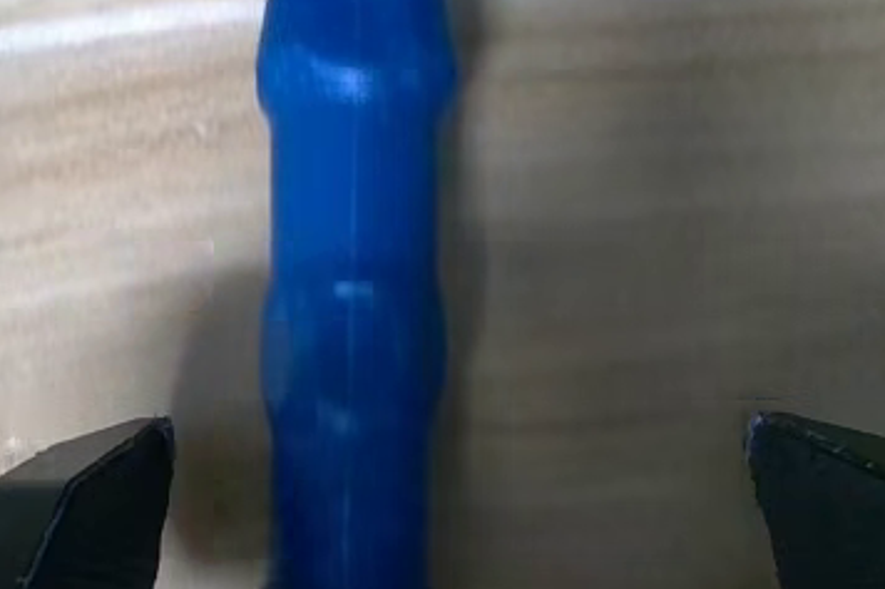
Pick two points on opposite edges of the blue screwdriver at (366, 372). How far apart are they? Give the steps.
Physical size ≈ 1.8 cm
Edges: (262, 372), (441, 372)
Size in pixels = 441 − 262 = 179 px
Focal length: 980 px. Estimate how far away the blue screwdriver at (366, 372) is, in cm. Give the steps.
Distance = focal length × physical size / size in pixels = 980 × 1.8 / 179 = 9.9 cm
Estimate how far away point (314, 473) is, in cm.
9.6
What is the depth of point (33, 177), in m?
0.116
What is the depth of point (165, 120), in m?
0.115
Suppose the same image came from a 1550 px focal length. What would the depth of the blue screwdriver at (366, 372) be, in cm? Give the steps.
Distance = focal length × physical size / size in pixels = 1550 × 1.8 / 179 = 15.6 cm
